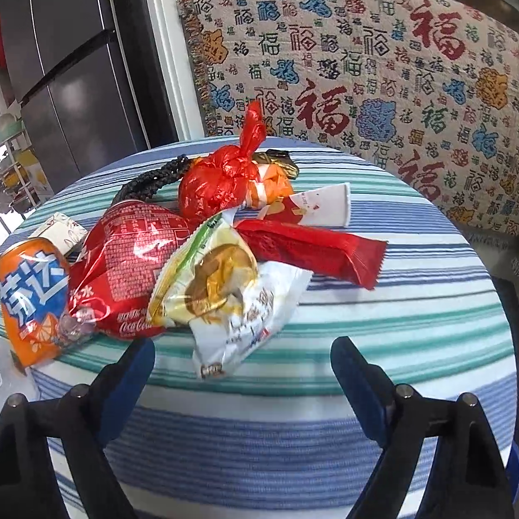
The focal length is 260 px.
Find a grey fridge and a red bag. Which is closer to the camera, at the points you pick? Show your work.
Grey fridge: pixel (95, 68), depth ≈ 45.6 cm
Red bag: pixel (341, 255), depth ≈ 14.5 cm
Compare the depths: 14.5 < 45.6
Closer to the camera: red bag
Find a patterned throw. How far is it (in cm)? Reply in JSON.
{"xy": [402, 77], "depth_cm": 31.4}
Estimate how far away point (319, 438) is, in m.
0.104
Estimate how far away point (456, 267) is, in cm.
16.3
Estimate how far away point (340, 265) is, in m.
0.147
